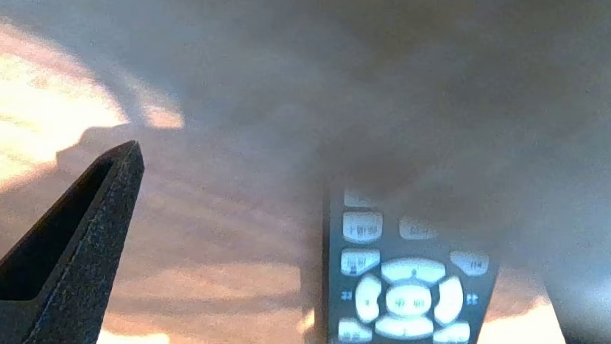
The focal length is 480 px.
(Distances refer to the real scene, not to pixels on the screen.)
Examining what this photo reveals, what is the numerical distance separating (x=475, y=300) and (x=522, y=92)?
0.063m

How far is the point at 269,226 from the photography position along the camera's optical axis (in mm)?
149

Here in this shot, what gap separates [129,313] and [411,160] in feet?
0.375

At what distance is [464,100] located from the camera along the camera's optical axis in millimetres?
127

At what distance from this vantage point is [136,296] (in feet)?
0.548

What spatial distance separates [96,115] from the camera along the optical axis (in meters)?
0.132

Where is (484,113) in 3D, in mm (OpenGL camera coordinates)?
(47, 15, -129)

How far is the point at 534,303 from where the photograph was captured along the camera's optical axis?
16.0 centimetres

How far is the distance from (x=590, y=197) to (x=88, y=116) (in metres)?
0.145

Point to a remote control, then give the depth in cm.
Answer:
[400, 308], 14.7 cm

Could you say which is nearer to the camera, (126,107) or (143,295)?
(126,107)

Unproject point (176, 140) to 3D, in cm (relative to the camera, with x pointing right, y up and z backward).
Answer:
(-3.7, 0.9, -13.5)

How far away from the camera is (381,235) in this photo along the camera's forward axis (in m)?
0.141

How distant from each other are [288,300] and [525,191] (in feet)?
0.273

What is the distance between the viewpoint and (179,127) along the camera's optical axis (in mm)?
133

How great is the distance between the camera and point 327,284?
0.150 meters

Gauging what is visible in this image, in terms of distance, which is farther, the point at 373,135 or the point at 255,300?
the point at 255,300
